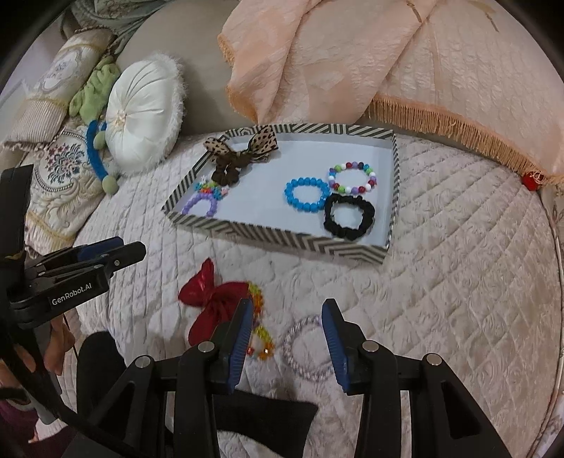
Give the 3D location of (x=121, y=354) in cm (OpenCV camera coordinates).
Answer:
(-24.1, 15.5, 22.8)

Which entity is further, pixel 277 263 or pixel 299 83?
pixel 299 83

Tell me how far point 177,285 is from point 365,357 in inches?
10.23

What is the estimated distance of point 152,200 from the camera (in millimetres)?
408

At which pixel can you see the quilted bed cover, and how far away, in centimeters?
[441,282], 18.4 centimeters

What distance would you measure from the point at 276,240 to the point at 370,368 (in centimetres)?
19.4

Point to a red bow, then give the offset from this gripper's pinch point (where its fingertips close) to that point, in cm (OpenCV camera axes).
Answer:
[212, 303], offset (-7.6, 1.9, 8.4)

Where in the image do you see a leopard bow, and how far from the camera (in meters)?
[265, 142], 0.348 meters

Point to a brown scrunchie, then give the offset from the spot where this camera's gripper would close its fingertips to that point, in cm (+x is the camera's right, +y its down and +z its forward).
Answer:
(226, 171), offset (-9.7, -16.8, 20.9)

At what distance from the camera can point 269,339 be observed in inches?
7.72

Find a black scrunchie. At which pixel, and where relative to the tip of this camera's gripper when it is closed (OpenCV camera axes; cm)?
[349,217], offset (7.8, -7.6, 12.2)

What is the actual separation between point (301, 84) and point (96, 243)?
42.6 cm

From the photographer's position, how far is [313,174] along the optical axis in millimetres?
307

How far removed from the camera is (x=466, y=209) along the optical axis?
0.214 meters

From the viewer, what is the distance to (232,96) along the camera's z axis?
14.55 inches

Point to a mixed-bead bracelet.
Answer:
(353, 176)

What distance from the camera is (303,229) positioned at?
0.260 meters

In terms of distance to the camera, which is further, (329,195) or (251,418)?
(329,195)

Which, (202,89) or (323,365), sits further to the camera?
(202,89)

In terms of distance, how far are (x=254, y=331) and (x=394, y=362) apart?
163 millimetres

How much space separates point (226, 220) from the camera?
0.249m

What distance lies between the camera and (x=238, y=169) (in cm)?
35.9

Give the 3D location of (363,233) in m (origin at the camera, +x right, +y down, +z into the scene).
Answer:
(0.088, -0.018, 0.230)
